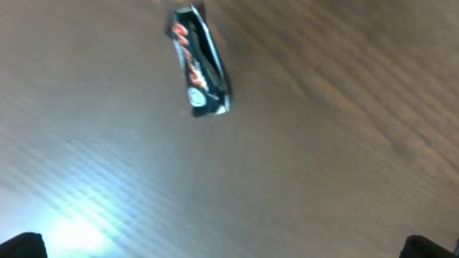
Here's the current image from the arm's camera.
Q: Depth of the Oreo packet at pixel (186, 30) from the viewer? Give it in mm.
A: 270
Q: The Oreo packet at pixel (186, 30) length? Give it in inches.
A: 3.2
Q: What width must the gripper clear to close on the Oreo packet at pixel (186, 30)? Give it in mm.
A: 30
